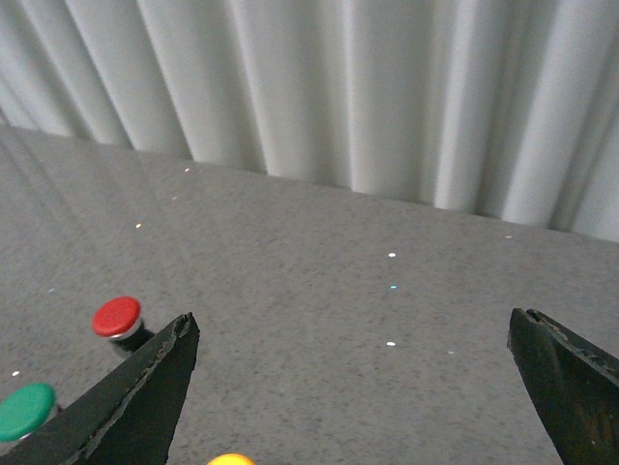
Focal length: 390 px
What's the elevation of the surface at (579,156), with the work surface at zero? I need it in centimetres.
Its height is 8.7cm.
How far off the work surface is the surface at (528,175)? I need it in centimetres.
Its height is 6.5cm.
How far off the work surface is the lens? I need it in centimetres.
It's 30.8cm up.
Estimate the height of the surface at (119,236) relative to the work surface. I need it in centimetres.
It's 0.0cm up.
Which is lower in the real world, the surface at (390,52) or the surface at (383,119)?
The surface at (383,119) is lower.
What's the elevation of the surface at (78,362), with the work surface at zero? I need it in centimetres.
Its height is 0.0cm.
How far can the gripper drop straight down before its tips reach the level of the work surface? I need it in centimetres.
I'd estimate 22.6cm.
